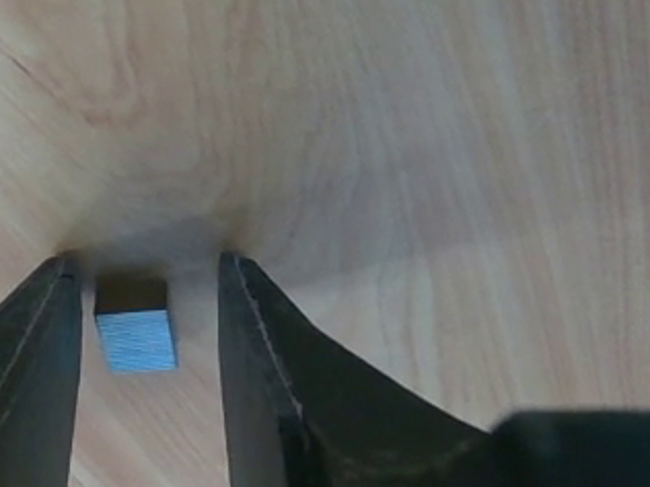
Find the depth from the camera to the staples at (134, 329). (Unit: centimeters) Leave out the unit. 15.1
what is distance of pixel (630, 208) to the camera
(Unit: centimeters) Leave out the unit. 15.2
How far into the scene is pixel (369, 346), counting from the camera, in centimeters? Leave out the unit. 16.9
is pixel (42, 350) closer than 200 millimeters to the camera yes
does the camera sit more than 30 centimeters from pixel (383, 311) no
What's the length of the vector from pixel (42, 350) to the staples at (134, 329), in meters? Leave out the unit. 0.052
